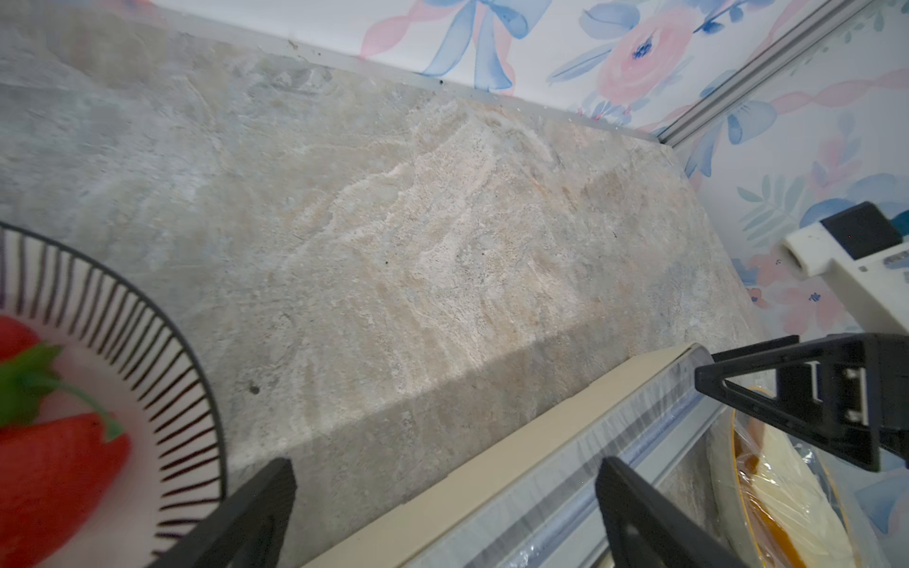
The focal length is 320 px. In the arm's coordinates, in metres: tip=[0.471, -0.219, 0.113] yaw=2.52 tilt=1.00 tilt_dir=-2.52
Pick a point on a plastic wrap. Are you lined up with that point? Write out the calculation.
Plastic wrap: at (790, 521)
Where the gripper would land if lowered vertically: (368, 463)
Error right in the image ≈ 0.356 m
Error up in the image ≈ -0.046 m
Image right, in the arm's axes = (cos(yaw), sin(yaw)) = (cos(2.52), sin(2.52)) = (-0.813, 0.582)
Image up, in the arm's axes = (-sin(yaw), cos(yaw)) = (-0.582, -0.813)
Move = error right × image right + error up × image up = 0.356 × (-0.813, 0.582) + (-0.046) × (-0.582, -0.813) = (-0.263, 0.245) m
Target = tip + move = (0.471, -0.219) + (-0.263, 0.245) = (0.208, 0.026) m
Length of the move = √((-0.263)² + 0.245²) = 0.359 m
Lined up (within 0.02 m)? 0.359 ≥ 0.02, so no
